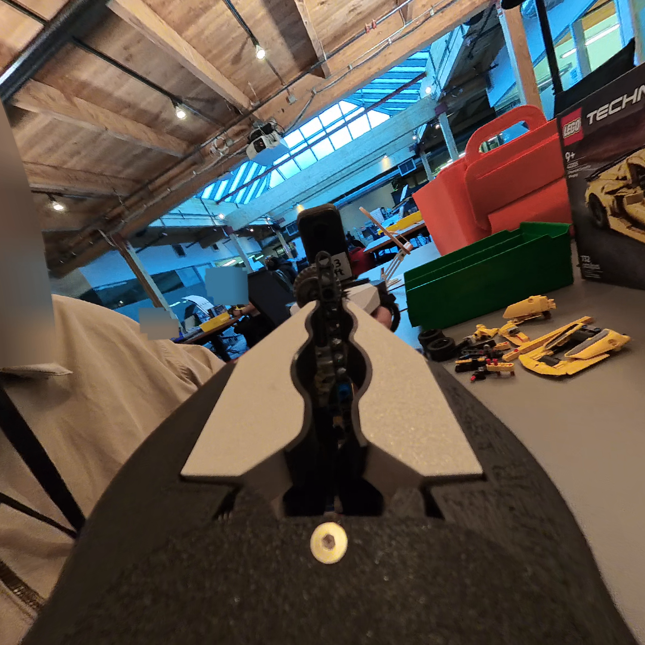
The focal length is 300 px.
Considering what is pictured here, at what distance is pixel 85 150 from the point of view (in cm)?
409.0

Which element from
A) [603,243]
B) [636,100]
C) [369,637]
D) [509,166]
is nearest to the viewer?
[369,637]

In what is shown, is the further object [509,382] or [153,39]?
[153,39]

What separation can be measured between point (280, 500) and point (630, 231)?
53.0 cm

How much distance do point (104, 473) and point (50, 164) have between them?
17.482 ft

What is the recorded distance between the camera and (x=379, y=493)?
0.481ft

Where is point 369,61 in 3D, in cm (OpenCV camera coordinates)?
(70.3, -377.0, 454.6)

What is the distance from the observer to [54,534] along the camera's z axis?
26.7 cm

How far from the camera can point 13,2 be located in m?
2.35

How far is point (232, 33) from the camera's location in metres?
3.54

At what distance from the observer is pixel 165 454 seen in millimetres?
68

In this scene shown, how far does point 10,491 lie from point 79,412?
0.08m

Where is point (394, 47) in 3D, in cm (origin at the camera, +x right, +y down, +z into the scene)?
(104.4, -388.0, 444.1)

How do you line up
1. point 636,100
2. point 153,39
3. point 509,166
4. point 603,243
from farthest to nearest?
point 153,39 → point 509,166 → point 603,243 → point 636,100

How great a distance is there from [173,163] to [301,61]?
250.4cm

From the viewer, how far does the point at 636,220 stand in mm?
370

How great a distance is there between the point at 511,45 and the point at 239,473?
6.04 m

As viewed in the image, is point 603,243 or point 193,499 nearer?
point 193,499

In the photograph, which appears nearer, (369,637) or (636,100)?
(369,637)

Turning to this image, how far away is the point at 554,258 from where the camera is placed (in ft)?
1.62

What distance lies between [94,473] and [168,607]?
36.0 cm

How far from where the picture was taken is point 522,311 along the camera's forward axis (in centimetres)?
45.3

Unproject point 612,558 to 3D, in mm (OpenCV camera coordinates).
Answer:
(174, 142, 166)
